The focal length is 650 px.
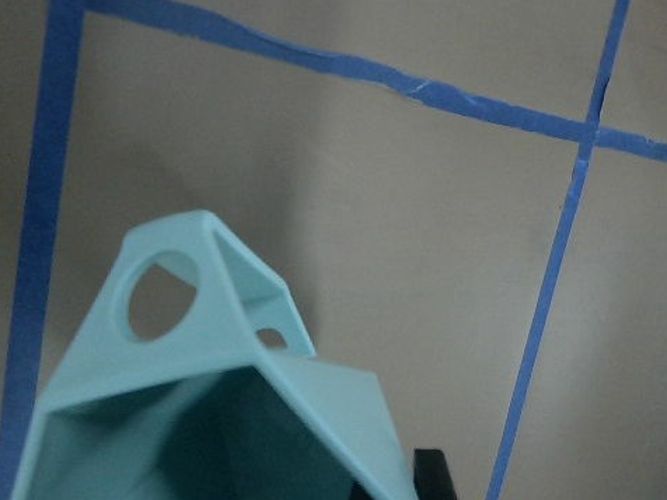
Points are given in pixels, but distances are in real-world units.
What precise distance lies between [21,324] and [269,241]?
9.0 centimetres

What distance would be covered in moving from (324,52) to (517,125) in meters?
0.106

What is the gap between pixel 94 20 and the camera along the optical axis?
201 mm

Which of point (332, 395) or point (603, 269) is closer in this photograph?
point (332, 395)

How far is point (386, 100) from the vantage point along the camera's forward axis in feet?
0.852

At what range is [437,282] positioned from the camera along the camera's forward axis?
0.299 meters

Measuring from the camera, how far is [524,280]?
32.7 centimetres

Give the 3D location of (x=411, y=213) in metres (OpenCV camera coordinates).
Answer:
(0.034, -0.016, 0.281)

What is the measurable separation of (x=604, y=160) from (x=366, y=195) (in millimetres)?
145

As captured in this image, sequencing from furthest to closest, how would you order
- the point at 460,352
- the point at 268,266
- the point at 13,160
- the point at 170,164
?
the point at 460,352
the point at 268,266
the point at 170,164
the point at 13,160

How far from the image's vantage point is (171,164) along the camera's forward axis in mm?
224

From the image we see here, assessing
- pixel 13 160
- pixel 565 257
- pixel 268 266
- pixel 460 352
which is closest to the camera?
pixel 13 160

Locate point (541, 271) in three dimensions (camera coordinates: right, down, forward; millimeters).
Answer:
(107, 11, 331)

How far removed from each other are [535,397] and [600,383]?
2.11 inches

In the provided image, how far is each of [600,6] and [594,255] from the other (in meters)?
0.127

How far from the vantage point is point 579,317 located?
0.356 m

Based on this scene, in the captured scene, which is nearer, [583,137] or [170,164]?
[170,164]

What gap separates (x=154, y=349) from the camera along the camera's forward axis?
0.440 ft

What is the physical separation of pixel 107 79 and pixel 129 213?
44 mm

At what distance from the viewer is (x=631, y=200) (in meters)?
0.352

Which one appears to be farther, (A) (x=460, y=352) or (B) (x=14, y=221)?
(A) (x=460, y=352)

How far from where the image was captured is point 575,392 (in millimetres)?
371

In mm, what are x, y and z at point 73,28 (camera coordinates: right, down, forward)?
(-79, -67, 199)
